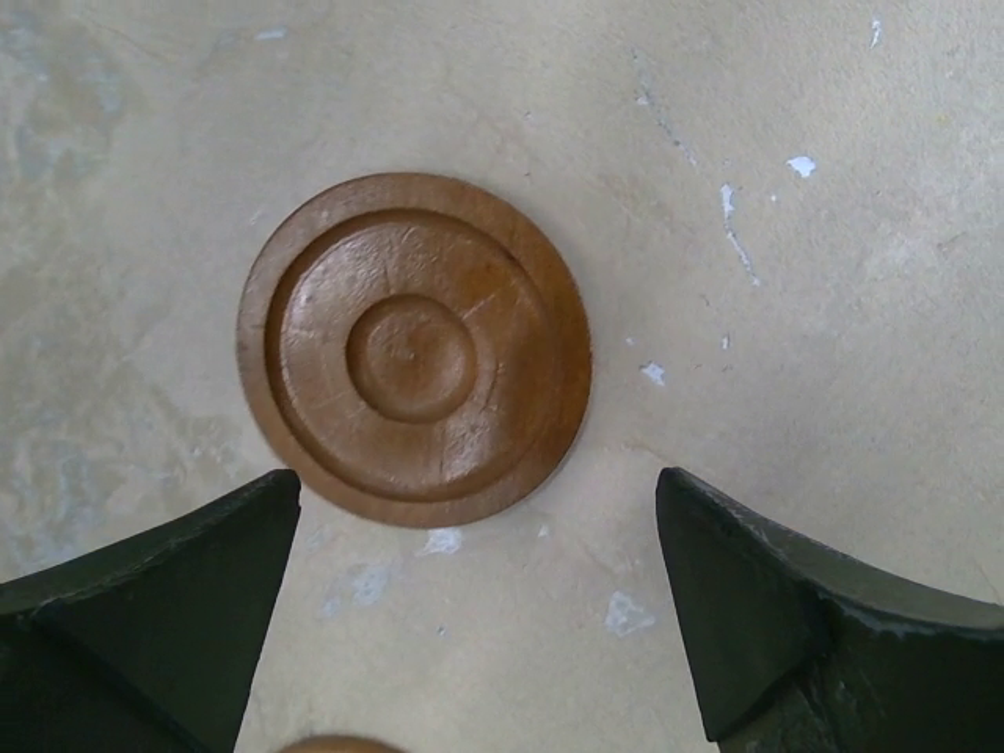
estimated width of the brown coaster at (416, 360):
109 millimetres
